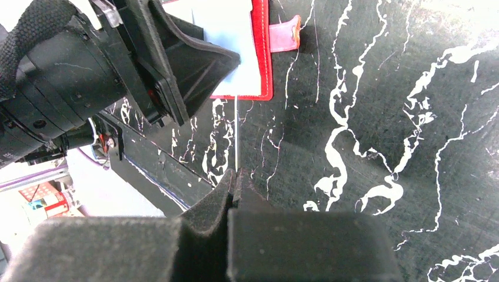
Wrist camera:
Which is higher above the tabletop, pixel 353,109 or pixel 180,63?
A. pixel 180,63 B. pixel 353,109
A

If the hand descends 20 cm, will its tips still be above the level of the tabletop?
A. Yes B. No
B

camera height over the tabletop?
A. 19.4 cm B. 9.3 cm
A

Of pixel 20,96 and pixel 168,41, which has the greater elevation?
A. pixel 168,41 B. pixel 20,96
B

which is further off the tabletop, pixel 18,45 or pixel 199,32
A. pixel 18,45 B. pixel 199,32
A

